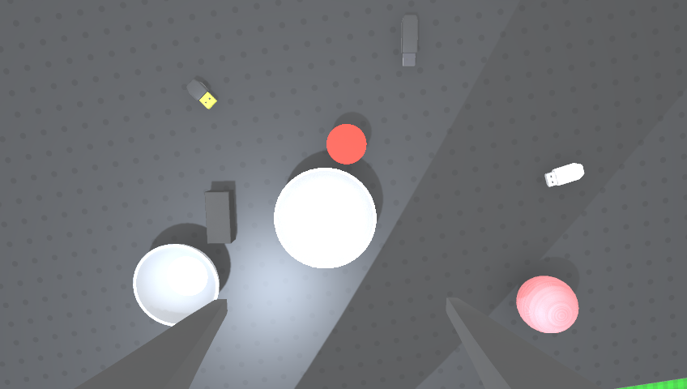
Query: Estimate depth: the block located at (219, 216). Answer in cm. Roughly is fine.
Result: roughly 40 cm
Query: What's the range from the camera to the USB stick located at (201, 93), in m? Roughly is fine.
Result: roughly 0.40 m
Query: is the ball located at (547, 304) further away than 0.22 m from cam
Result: yes
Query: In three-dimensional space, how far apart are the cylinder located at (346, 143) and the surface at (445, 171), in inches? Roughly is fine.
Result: roughly 4 in
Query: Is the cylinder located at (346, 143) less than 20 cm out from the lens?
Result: no
